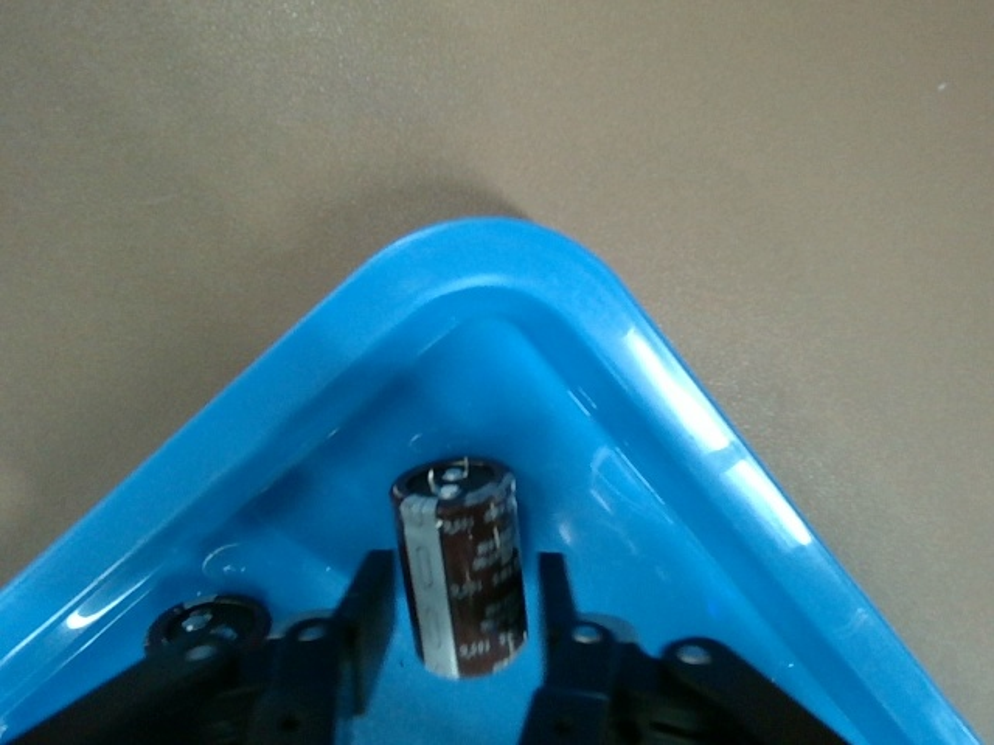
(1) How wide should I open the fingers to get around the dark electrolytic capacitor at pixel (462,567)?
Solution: It measures about 28 millimetres.
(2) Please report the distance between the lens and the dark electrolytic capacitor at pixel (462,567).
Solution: Roughly 139 millimetres.
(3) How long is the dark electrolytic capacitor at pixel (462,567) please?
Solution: 52 millimetres.
